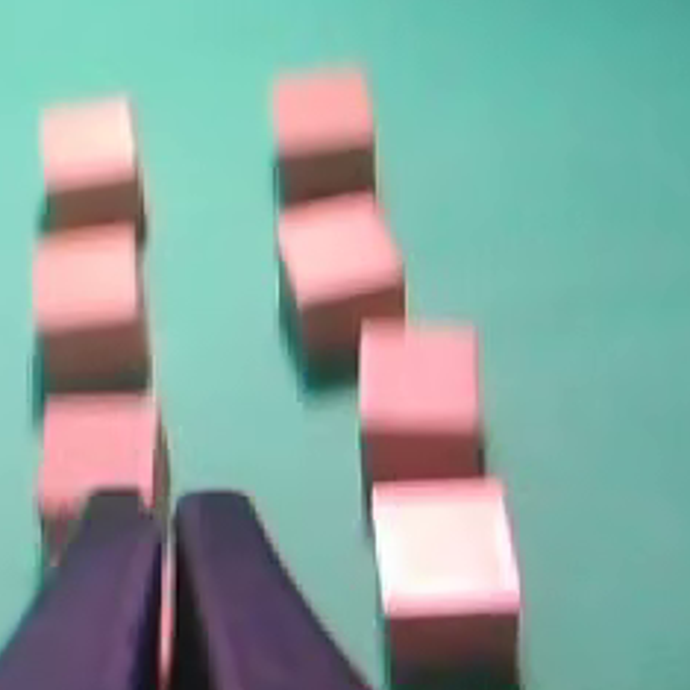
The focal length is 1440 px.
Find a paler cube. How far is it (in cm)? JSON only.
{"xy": [342, 265], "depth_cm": 39.4}
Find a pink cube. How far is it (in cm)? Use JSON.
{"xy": [418, 391], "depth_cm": 35.9}
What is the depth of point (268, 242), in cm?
43.6
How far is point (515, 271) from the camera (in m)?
0.42
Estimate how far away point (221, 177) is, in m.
0.46
